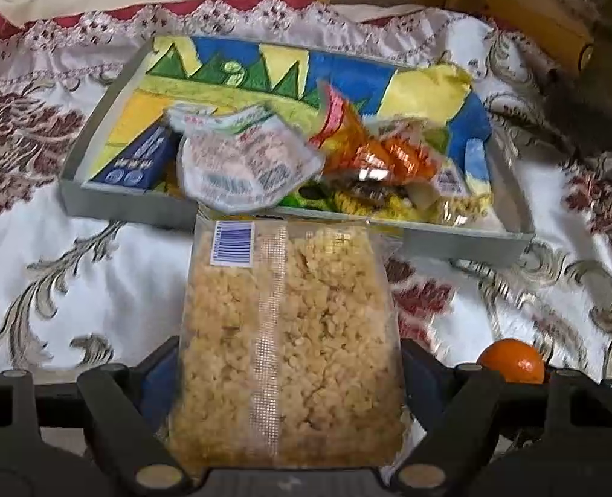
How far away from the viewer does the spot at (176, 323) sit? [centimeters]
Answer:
Roughly 25.2cm.
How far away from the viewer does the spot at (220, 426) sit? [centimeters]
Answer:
Roughly 11.4cm.
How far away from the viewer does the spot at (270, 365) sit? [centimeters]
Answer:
Roughly 12.5cm.
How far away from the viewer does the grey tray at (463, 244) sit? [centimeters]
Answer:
Roughly 31.0cm.
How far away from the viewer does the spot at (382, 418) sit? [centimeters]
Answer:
Roughly 11.8cm.
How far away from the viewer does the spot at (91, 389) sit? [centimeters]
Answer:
Roughly 8.5cm.
